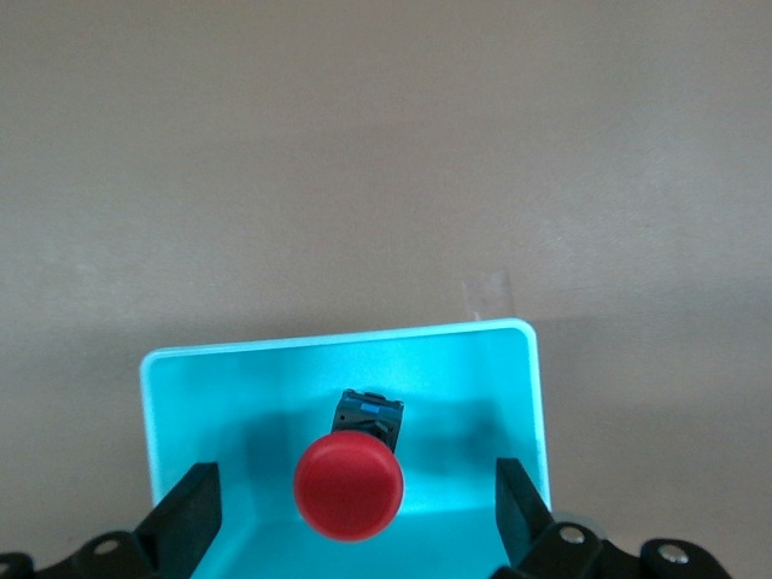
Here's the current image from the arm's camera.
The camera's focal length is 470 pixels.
A gripper closing on the red button needs an opening of about 1.5 inches.
From the lens, the red button is about 6.5 inches away.
